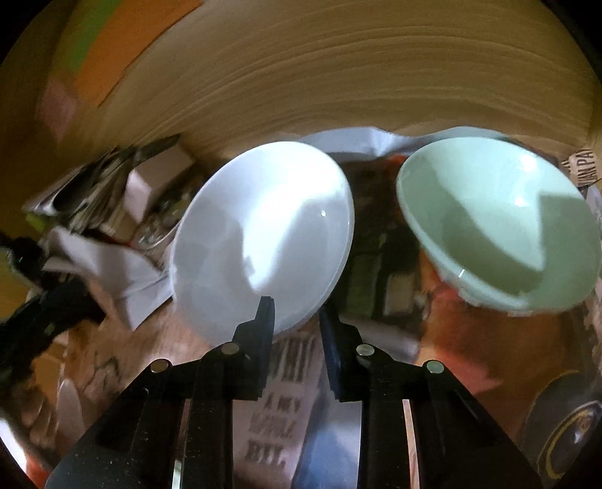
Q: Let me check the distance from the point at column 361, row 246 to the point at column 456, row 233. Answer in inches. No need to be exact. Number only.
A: 3
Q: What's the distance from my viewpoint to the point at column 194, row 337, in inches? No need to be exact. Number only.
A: 7
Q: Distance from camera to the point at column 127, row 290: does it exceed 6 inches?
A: yes
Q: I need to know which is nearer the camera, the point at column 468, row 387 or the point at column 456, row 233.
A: point at column 468, row 387
